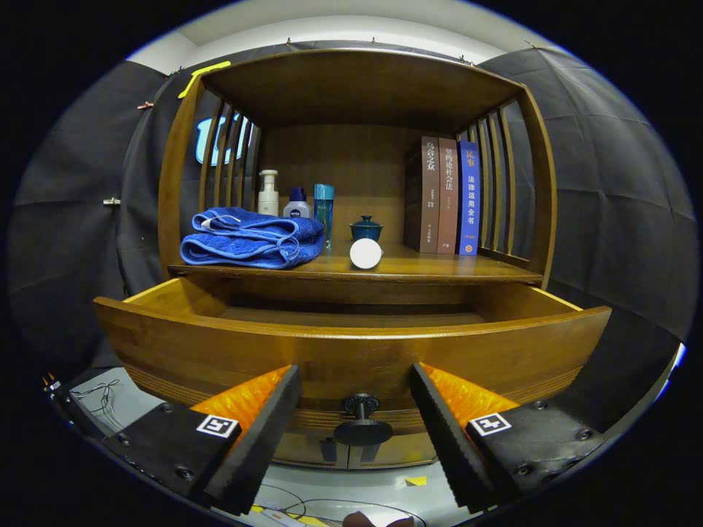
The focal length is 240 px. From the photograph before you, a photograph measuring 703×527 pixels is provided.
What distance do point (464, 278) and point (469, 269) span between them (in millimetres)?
48

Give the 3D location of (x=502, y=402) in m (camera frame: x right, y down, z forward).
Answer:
(0.070, 0.073, 0.076)

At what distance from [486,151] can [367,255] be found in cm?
39.7

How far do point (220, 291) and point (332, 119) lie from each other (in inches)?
20.58

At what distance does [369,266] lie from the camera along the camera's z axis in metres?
0.29

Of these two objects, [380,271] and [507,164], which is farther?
[507,164]

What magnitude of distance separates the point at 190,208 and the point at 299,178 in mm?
635

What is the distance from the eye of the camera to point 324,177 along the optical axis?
56.4 cm

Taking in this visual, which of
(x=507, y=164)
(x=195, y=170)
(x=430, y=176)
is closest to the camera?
(x=507, y=164)

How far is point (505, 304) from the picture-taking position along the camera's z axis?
0.31 metres

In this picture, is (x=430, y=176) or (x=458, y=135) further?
(x=458, y=135)

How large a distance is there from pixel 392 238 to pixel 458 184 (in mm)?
237

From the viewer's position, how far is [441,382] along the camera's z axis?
11.2 centimetres

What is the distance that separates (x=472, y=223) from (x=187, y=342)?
1.586 ft

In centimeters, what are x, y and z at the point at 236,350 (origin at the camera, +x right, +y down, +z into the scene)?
(-7.9, 6.8, 14.2)

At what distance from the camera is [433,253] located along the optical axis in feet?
1.41

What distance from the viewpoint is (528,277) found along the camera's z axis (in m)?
0.26

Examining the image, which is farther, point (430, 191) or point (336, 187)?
point (336, 187)

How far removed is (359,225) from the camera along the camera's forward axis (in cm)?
48.2

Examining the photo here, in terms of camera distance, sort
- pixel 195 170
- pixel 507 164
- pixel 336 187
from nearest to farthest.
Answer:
pixel 507 164 → pixel 336 187 → pixel 195 170

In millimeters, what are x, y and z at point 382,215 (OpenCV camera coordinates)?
(77, -138, 586)

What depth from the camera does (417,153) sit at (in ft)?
1.40

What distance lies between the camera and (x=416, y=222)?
46.8cm
